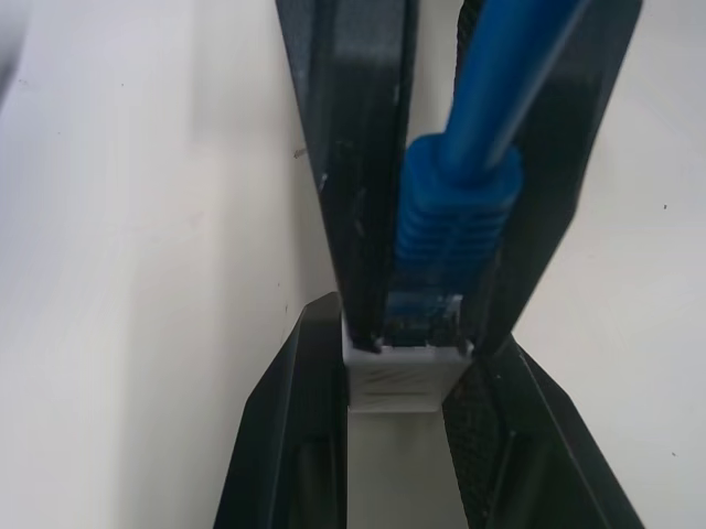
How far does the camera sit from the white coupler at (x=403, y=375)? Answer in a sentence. The range from the camera to the white coupler at (x=403, y=375) is 7 centimeters.
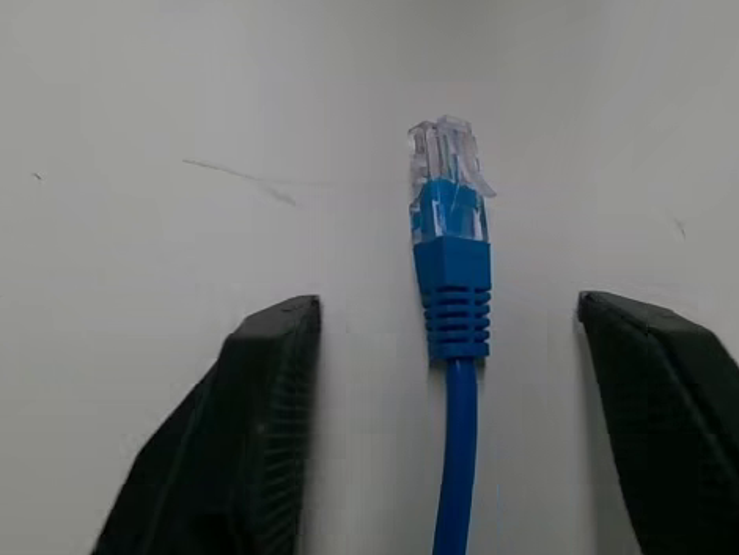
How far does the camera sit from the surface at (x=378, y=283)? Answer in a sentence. The range from the camera to the surface at (x=378, y=283) is 11 centimeters.
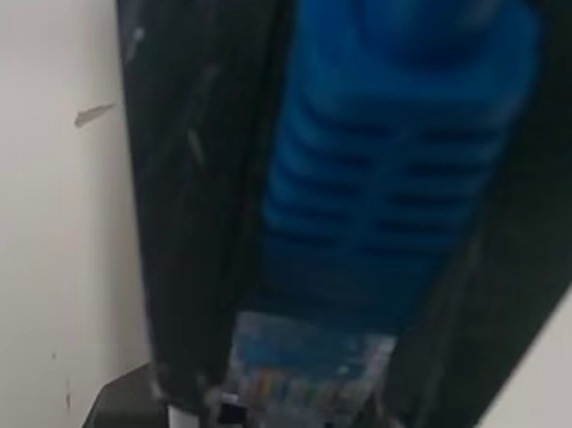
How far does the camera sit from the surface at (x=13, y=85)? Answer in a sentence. The range from the camera to the surface at (x=13, y=85) is 13 centimeters.
